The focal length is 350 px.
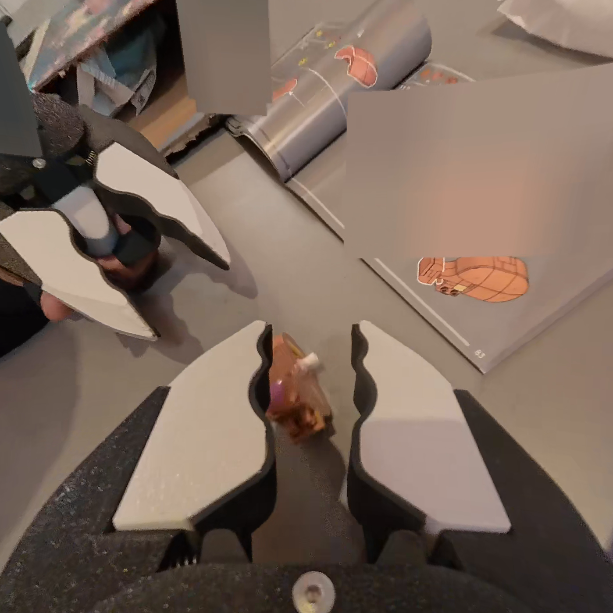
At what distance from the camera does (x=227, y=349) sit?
0.11 metres

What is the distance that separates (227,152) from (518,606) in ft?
1.15

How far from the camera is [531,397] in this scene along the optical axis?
136 millimetres

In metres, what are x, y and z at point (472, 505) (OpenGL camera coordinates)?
(0.031, -0.037, -0.061)

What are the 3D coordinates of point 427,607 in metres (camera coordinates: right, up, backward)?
(0.017, -0.041, -0.043)

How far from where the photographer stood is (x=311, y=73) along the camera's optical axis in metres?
0.25

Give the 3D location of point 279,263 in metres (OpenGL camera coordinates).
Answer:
(-0.018, 0.025, -0.236)

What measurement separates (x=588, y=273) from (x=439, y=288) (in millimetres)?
60

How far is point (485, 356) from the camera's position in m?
0.15

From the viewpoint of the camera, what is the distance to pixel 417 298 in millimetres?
178

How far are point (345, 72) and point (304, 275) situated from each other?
132mm

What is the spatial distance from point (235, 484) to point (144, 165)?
7.60 inches

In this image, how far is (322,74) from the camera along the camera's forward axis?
0.25m

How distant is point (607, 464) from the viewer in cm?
11.6

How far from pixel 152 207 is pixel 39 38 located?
19.31 inches

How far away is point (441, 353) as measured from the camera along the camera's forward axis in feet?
0.53

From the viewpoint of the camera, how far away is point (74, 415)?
248 millimetres

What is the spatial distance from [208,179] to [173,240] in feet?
0.21
